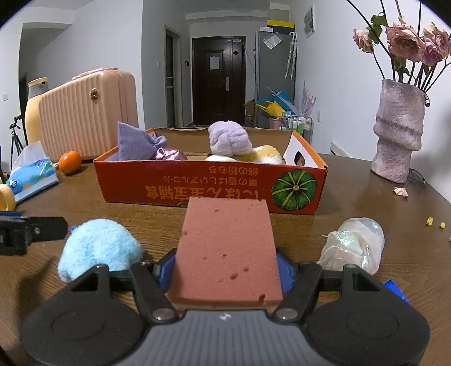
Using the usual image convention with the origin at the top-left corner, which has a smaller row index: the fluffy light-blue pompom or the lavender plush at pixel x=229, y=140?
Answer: The lavender plush
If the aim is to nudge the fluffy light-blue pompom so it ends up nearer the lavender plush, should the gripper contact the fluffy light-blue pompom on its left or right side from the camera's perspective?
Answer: Left
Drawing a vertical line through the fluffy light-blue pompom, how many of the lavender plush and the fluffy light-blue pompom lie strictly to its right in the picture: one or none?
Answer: One
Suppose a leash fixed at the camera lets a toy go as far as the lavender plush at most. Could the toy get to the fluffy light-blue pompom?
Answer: Yes
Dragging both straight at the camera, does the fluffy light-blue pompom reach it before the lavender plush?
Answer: Yes
